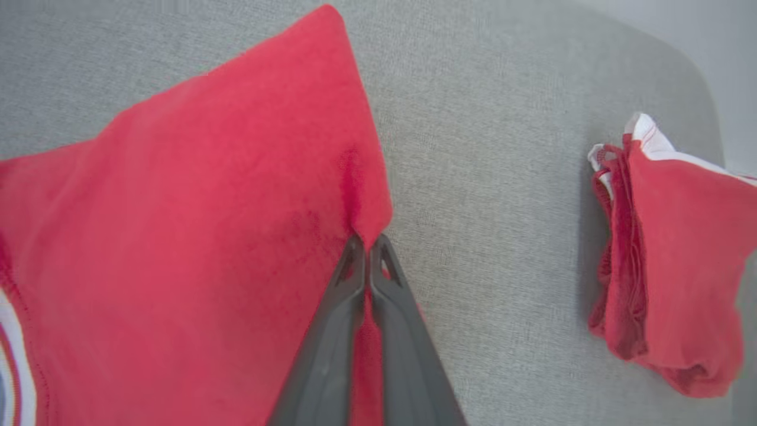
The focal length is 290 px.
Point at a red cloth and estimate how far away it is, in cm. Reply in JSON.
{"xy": [679, 205], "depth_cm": 17.8}
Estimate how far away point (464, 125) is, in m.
0.205
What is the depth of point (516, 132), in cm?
21.2
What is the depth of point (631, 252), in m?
0.168
